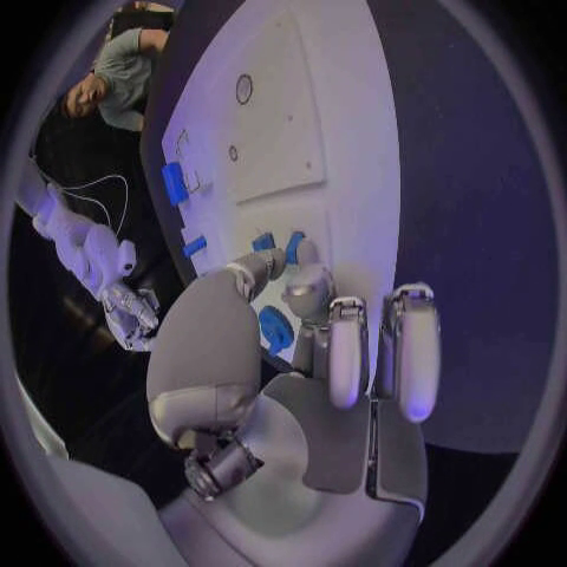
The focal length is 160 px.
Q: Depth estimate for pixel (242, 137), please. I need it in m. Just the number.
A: 0.123
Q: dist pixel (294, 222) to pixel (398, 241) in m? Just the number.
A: 0.084
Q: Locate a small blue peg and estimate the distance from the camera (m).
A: (293, 245), 0.127 meters
